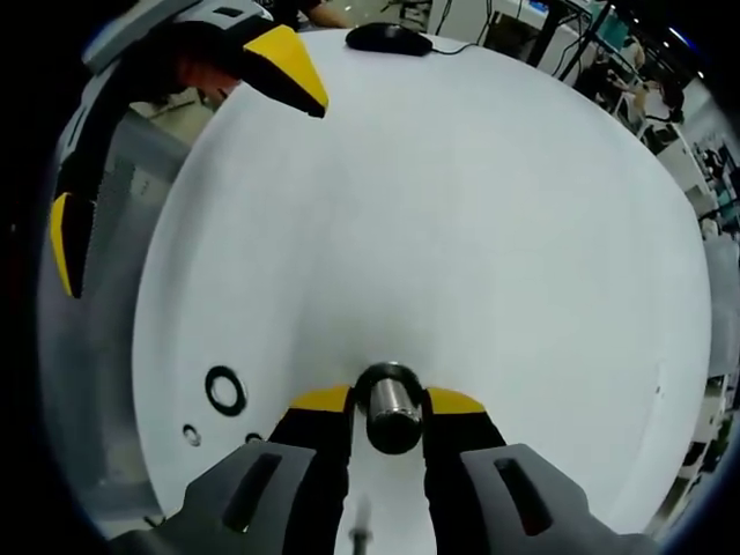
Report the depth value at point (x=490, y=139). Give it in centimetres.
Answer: It's about 16.9 cm away.
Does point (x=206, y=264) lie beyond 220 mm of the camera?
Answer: no
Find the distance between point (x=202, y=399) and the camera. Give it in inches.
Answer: I'd say 4.9 in.
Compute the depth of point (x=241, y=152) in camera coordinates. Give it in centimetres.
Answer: Depth: 16.3 cm.
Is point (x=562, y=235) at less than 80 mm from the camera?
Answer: no
